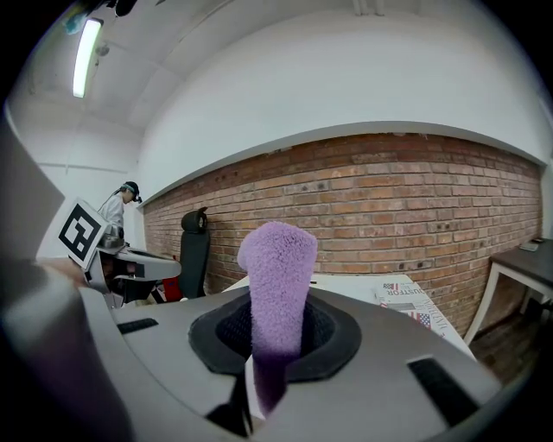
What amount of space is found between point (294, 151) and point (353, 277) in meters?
0.727

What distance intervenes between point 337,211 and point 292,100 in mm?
600

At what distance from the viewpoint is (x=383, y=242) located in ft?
1.684

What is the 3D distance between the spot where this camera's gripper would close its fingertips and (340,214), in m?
0.583

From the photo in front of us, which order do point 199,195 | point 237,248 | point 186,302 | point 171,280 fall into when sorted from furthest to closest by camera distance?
point 171,280, point 199,195, point 237,248, point 186,302

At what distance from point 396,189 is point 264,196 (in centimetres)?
68.9

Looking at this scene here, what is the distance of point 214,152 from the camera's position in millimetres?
727

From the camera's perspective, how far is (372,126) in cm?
42.2

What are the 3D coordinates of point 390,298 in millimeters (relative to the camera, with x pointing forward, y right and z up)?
(298, 355, -248)

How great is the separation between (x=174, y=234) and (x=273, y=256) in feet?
5.482

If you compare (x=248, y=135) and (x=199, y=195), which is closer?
(x=248, y=135)

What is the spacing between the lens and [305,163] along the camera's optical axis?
0.653 meters

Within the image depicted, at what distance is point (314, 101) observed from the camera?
18.71 inches

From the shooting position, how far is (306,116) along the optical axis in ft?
1.631

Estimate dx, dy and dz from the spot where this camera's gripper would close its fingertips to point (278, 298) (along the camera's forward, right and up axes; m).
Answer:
(-0.046, 0.007, 0.013)

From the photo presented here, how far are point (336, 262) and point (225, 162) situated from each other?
879mm

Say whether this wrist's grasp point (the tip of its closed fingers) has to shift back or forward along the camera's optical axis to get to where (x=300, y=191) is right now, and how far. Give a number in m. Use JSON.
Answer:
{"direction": "forward", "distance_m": 0.564}

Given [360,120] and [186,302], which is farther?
[360,120]

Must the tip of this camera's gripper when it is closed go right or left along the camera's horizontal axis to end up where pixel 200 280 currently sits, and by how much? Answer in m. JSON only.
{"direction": "left", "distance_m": 0.421}

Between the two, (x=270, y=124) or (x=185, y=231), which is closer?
(x=270, y=124)

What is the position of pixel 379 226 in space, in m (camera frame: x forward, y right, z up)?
(0.520, 0.477, -0.031)

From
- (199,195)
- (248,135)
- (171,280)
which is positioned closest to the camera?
(248,135)

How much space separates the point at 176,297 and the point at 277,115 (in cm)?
192.1

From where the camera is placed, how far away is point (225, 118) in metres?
0.690

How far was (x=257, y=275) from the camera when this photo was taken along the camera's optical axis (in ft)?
0.215

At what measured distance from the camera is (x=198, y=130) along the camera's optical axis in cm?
80.7

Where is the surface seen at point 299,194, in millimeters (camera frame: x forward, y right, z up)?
(673, 114, 133)
